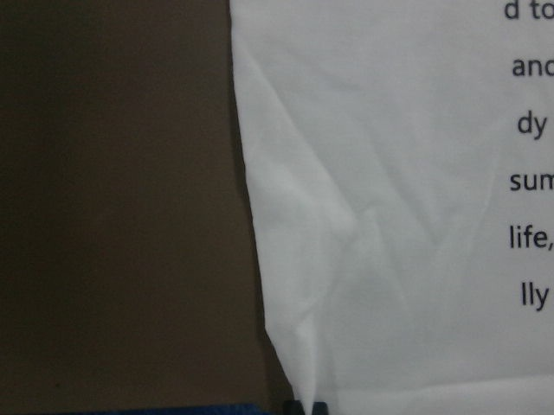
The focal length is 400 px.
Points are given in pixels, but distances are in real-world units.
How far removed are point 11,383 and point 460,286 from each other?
6.89 inches

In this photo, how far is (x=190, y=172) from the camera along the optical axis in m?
0.15

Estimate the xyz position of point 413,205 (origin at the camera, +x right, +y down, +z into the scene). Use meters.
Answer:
(0.054, -0.002, 0.159)

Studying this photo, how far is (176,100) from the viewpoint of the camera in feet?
0.49

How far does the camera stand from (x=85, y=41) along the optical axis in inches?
5.78

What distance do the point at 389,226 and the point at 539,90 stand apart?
0.277ft

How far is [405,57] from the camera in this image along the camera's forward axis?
0.520 ft

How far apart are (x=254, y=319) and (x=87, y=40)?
12.1 centimetres

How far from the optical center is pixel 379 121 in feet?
0.52

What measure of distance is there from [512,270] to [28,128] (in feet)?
0.64

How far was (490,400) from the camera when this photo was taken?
6.39 inches

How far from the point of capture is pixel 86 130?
0.15 meters

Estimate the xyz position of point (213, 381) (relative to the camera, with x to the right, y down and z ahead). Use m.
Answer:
(-0.024, 0.065, 0.153)

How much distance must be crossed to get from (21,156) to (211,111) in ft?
0.23

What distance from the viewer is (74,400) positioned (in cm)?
14.9

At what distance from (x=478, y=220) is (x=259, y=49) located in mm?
110

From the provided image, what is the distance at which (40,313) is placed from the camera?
0.483 feet

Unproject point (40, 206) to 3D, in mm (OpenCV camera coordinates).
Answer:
(-86, -1, 146)
